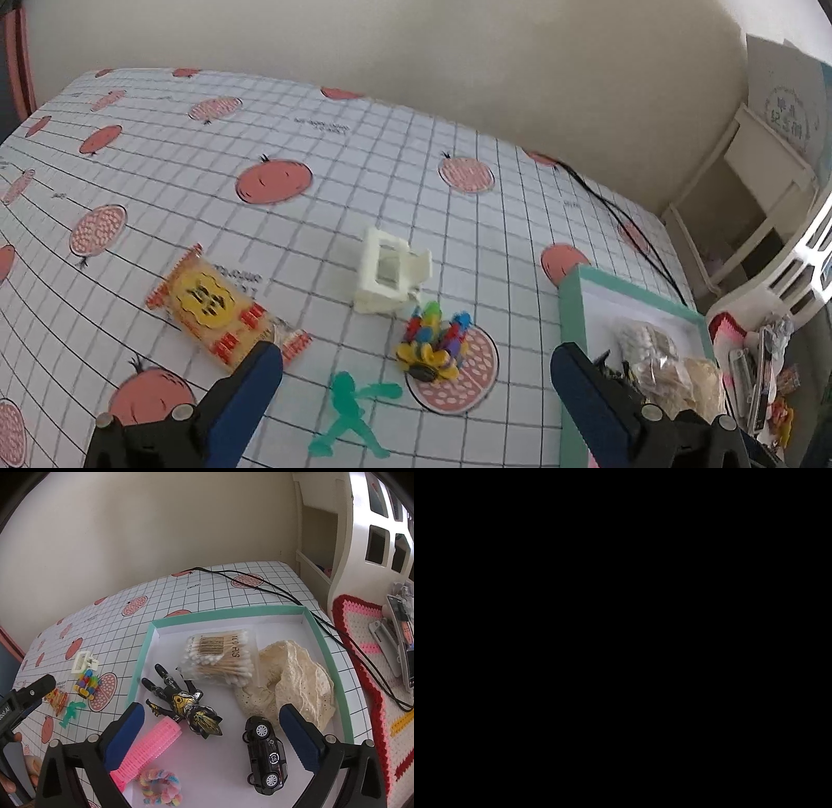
The camera's distance to the black toy car located at (265, 755) comes out to 3.9 inches.
In this image, the depth of the teal-rimmed tray located at (223, 613) is roughly 8.9 inches.
Of the pair pixel (299, 642) and the pink hair roller located at (146, 752), the one farther out is pixel (299, 642).
Pixel (98, 622) sits 14.0 inches from the camera.
Relative to the camera, pixel (134, 554) sits at a depth of 17.1 inches.
The photo places pixel (299, 570) at a depth of 16.7 inches.
